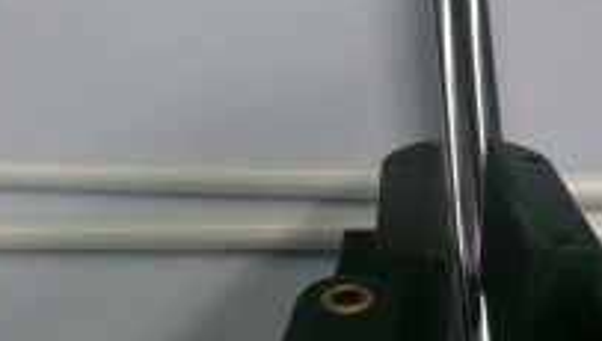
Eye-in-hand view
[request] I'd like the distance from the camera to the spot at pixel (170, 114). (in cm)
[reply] 14.3 cm
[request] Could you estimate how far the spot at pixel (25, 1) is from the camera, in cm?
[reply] 15.7 cm
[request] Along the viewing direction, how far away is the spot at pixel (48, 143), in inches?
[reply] 5.5 in
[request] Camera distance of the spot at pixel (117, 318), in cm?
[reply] 12.3 cm
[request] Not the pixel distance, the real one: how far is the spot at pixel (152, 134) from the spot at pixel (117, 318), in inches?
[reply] 1.5 in
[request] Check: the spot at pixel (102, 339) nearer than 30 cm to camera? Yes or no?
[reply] yes
